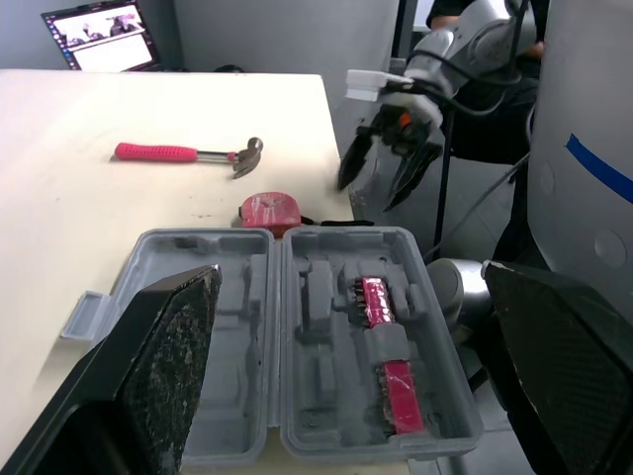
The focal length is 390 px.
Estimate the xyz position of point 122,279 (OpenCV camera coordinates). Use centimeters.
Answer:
(-15.4, 3.2, 30.0)

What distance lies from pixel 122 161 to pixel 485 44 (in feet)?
1.352

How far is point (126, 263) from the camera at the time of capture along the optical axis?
1.089 feet

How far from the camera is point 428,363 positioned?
0.266 meters

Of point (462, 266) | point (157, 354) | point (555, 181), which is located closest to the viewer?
point (157, 354)

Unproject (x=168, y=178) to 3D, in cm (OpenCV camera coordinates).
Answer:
(-17.4, -6.7, 44.2)

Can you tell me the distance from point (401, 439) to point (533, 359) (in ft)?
0.529

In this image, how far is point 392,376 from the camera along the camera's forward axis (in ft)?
0.810

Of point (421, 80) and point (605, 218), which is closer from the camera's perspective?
point (605, 218)

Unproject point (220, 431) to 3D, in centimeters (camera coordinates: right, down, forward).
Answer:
(-5.9, 11.2, 22.3)

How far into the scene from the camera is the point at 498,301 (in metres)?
0.099

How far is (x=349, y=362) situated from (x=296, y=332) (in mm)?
43

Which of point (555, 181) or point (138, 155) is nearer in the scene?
point (555, 181)

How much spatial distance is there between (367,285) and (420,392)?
8.7cm

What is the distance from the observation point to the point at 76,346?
0.866 feet

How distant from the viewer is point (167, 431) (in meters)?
0.068

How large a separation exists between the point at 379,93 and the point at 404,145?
0.183 ft

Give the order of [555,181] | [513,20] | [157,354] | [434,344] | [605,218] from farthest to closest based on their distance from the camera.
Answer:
[513,20] > [434,344] > [555,181] > [605,218] > [157,354]

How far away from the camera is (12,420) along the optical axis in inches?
9.18

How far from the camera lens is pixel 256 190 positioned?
430 mm

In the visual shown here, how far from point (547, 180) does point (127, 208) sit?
371mm

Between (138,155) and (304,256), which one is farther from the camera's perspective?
(138,155)

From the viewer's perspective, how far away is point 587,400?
6.6 cm
